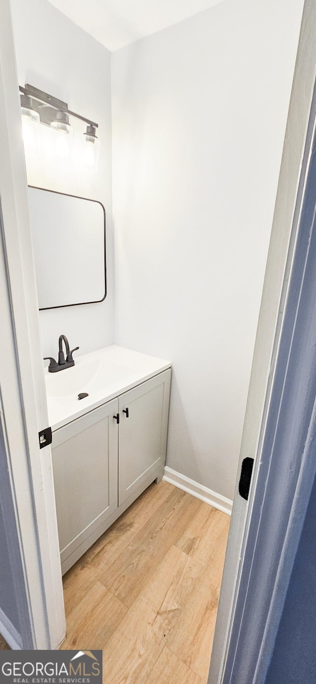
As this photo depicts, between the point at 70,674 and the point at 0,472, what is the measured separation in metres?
0.62

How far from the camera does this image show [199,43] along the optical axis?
1.35 m

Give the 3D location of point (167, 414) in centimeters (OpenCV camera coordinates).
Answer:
(6, 45, 191)

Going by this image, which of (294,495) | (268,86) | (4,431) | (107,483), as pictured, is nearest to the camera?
(294,495)

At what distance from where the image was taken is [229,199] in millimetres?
1419

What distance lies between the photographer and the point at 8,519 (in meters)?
0.89

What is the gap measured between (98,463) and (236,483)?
3.26ft

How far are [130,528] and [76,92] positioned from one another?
2254 mm

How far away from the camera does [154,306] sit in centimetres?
179

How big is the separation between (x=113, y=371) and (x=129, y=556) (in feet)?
3.07

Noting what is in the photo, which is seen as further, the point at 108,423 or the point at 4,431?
the point at 108,423

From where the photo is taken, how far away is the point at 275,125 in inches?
49.0

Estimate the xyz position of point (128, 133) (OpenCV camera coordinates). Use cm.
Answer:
(-16, -113, 165)

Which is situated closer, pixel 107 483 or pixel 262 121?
pixel 262 121

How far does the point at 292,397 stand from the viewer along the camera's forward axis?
38 cm

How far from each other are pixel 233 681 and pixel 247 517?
0.37 m

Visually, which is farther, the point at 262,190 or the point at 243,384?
the point at 243,384

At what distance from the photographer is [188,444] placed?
6.15ft

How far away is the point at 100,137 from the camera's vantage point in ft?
5.43

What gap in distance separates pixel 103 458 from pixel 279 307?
129cm

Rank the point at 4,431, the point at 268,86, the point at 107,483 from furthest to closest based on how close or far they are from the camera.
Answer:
the point at 107,483 → the point at 268,86 → the point at 4,431

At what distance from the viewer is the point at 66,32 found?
1396 mm

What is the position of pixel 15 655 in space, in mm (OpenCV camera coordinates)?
(-470, 1030, 1004)
